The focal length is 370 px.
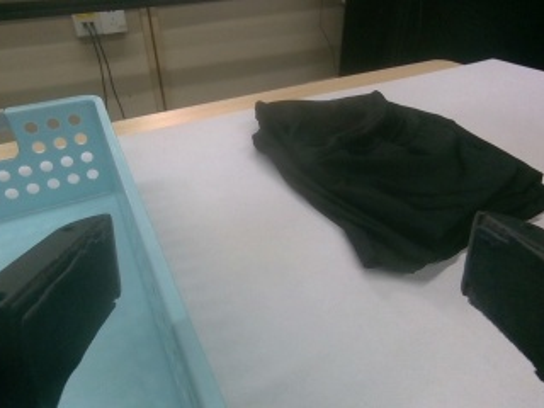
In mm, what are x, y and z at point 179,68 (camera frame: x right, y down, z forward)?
(-373, -543, 1463)

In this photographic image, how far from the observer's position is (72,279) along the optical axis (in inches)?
2.86

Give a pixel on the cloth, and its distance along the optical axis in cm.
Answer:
[403,179], 29.6 cm

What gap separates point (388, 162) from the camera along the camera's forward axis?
301 millimetres

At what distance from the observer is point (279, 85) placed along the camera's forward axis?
68.64 inches

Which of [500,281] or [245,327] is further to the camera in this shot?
[245,327]

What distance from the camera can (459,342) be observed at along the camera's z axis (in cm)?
20.2

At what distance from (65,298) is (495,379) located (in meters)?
0.201

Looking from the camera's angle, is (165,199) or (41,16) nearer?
(165,199)

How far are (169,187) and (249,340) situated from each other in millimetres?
168

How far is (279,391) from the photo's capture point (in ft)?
0.586

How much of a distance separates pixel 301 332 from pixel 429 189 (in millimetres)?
153

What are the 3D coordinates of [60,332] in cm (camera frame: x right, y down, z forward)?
(-4.1, 2.5, 6.9)

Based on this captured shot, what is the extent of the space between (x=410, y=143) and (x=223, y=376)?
252mm

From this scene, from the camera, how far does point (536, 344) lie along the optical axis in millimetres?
73

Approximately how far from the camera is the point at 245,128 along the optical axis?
417mm

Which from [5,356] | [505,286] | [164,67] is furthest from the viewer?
[164,67]

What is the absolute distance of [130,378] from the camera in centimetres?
18.1
